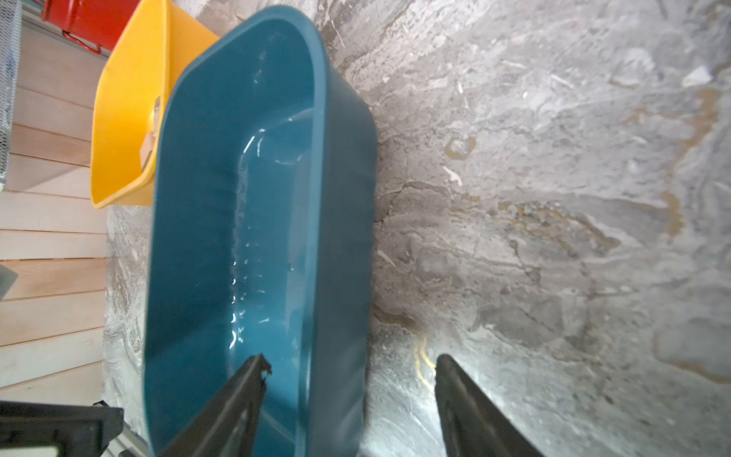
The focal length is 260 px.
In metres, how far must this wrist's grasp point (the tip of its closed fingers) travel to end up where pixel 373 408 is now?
0.074

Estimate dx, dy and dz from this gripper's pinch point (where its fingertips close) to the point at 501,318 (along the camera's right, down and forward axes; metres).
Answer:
(0.066, -0.012, 0.020)

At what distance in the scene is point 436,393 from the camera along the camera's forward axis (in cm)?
9.8

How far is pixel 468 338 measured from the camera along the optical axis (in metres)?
0.122

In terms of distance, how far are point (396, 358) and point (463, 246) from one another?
6.9 cm

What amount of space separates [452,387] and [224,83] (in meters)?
0.205

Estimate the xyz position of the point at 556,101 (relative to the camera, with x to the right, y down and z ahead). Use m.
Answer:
(0.086, -0.048, 0.107)

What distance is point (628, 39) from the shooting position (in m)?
0.095

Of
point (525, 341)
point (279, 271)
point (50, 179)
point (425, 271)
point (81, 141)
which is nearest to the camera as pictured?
point (525, 341)

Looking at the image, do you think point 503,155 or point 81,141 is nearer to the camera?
point 503,155

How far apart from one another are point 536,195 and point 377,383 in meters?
0.124

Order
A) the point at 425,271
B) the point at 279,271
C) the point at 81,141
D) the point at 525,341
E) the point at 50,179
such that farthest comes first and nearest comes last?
the point at 81,141 > the point at 50,179 > the point at 279,271 > the point at 425,271 > the point at 525,341

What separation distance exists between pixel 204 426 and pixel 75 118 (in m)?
0.766

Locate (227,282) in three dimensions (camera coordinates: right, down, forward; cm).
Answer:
(-10.7, 4.5, 21.9)

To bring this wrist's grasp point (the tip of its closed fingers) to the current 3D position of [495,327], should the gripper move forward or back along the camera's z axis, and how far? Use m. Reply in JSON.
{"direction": "forward", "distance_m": 0.021}

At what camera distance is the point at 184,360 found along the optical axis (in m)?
0.193

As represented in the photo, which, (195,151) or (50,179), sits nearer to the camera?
(195,151)

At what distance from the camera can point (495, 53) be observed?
12.1 centimetres

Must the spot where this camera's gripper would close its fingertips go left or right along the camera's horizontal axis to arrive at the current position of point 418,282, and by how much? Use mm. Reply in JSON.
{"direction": "right", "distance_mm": 35}

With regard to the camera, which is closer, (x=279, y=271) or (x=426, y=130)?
(x=426, y=130)

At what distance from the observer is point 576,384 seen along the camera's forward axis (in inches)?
3.91

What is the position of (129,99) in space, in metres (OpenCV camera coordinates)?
(-0.299, -0.157, 0.342)

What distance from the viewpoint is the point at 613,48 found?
9.8 cm

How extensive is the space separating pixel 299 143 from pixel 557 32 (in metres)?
0.152

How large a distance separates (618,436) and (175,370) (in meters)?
0.247

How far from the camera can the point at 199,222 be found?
0.203 metres

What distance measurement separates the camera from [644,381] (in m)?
0.089
